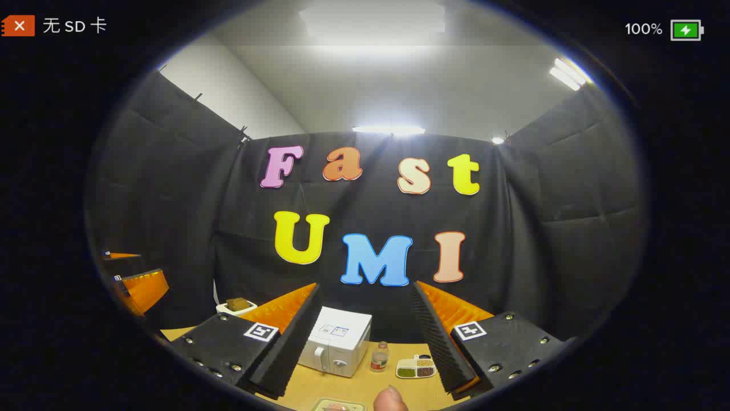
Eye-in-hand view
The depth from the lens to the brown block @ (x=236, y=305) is 0.59 m.
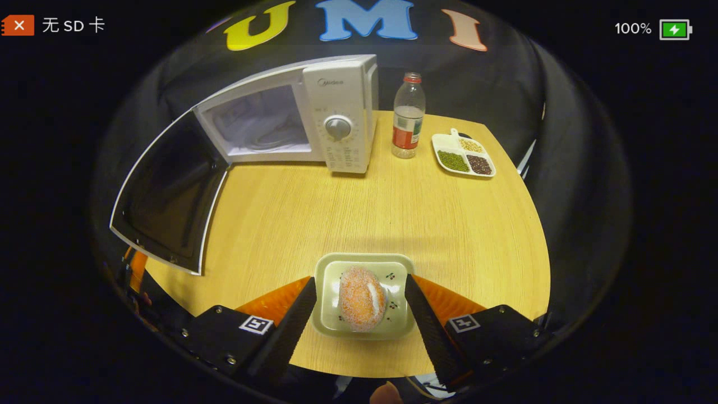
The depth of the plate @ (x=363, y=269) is 0.22 m.
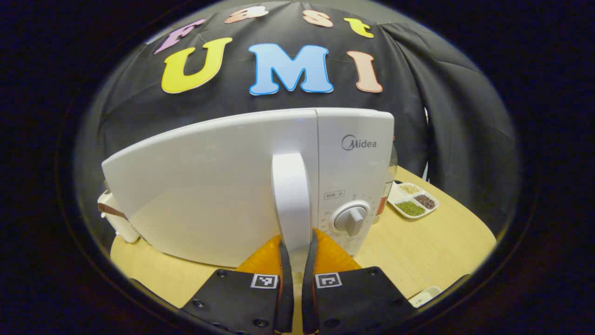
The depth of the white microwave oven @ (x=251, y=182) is 0.11 m.
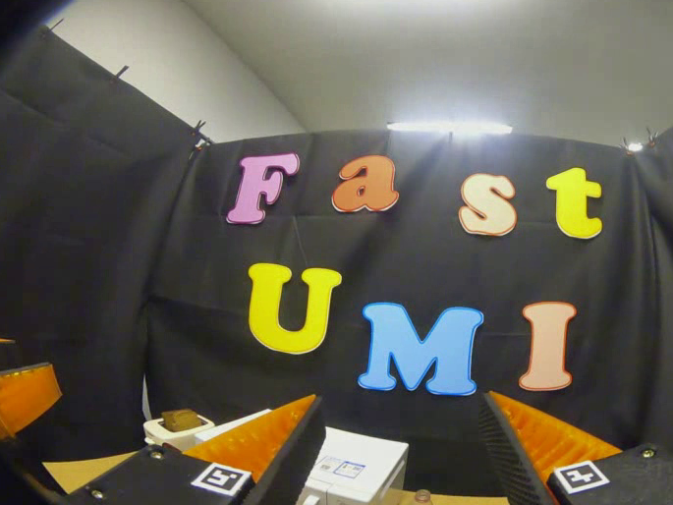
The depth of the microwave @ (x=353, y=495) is 0.37 m.
